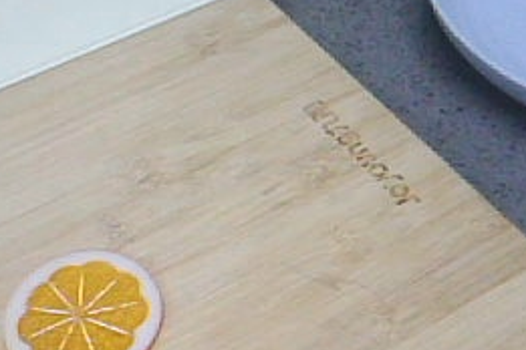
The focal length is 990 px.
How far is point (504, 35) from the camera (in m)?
0.456
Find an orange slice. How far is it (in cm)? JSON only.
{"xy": [83, 316], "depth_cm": 35.5}
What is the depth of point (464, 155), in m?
0.416
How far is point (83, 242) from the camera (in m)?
0.382
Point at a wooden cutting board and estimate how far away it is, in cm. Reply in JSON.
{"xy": [361, 312], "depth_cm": 35.6}
